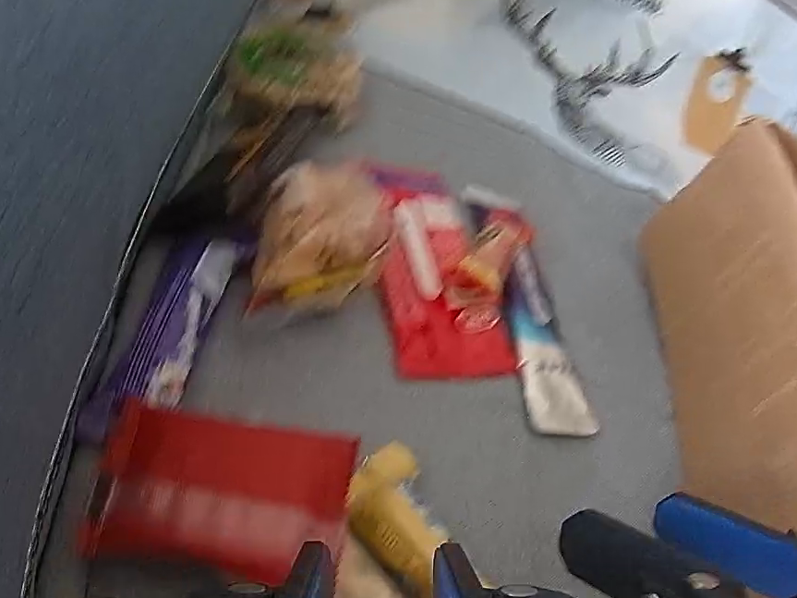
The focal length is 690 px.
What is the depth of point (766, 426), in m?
0.301
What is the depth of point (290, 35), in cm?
39.1
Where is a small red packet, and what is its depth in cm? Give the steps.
Position in the image: (226, 494)
Opposite edges: (98, 476), (345, 519)
Apparent size = sqrt((345 - 98)**2 + (519 - 476)**2) = 251 px
Real size ~ 8.0 cm
Depth = focal length * real size / apparent size = 690 * 8.0 / 251 = 22.0 cm
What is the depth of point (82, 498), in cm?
22.2
